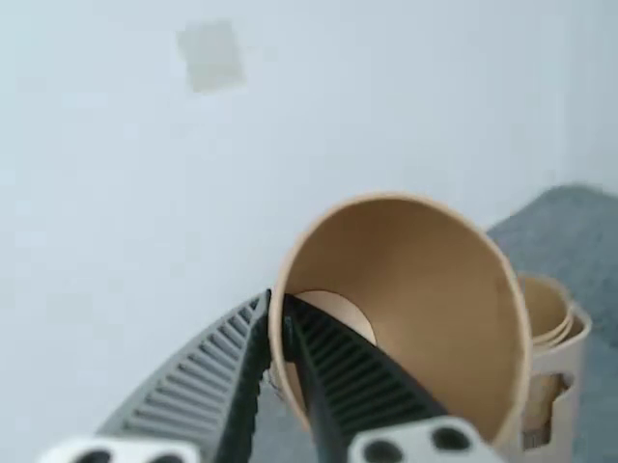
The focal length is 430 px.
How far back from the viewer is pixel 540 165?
27.57 inches

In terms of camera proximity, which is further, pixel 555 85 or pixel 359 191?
pixel 555 85

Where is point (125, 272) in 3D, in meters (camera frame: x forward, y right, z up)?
(0.440, -0.183, -0.040)

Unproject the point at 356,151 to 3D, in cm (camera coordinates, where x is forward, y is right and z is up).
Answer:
(53.1, 6.1, 9.8)

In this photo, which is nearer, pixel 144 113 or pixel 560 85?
pixel 144 113

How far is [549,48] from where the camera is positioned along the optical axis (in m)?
0.631

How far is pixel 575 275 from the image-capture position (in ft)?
1.805

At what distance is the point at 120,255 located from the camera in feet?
1.419

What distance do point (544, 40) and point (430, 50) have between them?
21.1 centimetres

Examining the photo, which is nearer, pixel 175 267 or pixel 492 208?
pixel 175 267

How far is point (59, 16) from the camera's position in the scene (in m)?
0.350

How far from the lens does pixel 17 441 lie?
16.92 inches

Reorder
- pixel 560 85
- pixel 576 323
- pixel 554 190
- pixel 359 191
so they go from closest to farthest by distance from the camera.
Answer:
pixel 576 323, pixel 359 191, pixel 560 85, pixel 554 190

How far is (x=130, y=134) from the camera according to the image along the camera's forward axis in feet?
1.331

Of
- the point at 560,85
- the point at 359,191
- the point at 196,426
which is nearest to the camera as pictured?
the point at 196,426

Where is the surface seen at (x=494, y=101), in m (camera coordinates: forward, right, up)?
(0.613, 0.263, 0.183)

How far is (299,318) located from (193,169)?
0.355m

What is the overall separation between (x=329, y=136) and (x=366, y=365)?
433mm

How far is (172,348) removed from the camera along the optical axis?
0.488 m

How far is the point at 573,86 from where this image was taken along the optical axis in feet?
2.113

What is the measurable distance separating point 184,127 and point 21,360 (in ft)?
0.887

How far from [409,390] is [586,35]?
69.1 cm

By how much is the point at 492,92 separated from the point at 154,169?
1.525ft
